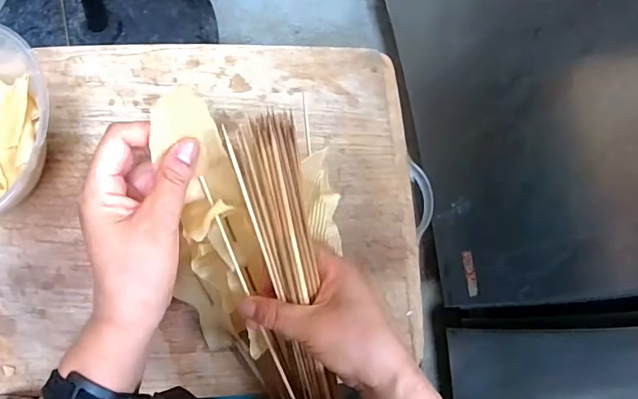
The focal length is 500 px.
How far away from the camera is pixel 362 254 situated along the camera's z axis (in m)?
0.48

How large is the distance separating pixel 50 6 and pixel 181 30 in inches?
9.65

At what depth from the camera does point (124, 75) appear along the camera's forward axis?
1.463 ft

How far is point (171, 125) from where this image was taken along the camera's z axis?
0.28 meters

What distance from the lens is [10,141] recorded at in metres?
0.35

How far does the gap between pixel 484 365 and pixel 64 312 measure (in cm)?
54.4

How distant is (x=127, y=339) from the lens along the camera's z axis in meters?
0.26

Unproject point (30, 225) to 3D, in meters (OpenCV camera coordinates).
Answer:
(-0.257, 0.028, 0.398)

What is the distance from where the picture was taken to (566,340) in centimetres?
49.3

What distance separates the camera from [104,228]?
0.865ft

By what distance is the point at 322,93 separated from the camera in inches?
19.67

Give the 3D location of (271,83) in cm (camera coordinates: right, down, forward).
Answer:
(-4.7, -11.5, 48.6)

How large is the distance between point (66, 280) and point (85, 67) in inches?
8.04

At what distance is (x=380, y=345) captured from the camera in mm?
316

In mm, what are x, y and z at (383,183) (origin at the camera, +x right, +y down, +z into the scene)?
(64, -15, 500)

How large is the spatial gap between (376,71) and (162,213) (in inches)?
12.85
